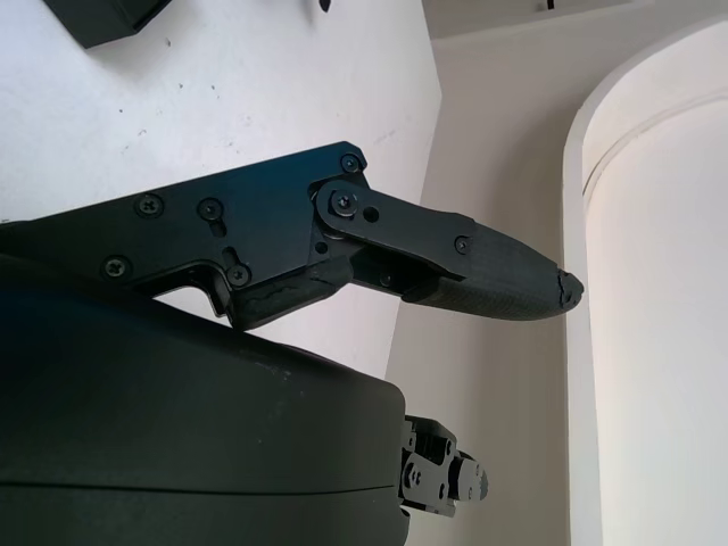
Pixel <655, 140> appears at a camera distance of 98 centimetres.
Pixel <534, 200> appears at a camera distance of 100 centimetres.
Pixel <651, 462> appears at a camera distance of 68 centimetres.
Pixel <97, 24> appears at a camera distance of 21 centimetres.
Pixel <163, 251> appears at a camera distance of 7 centimetres.
